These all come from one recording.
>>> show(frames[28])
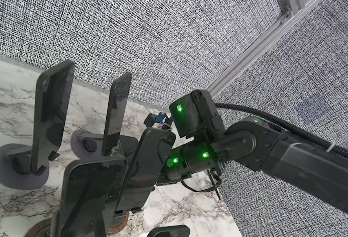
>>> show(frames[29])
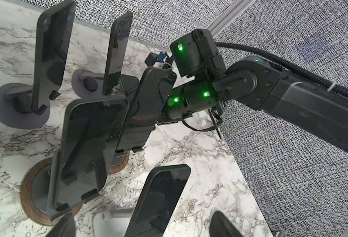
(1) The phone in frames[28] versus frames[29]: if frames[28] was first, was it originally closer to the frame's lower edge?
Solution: yes
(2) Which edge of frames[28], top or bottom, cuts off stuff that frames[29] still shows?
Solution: bottom
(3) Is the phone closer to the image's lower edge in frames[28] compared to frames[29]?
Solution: yes
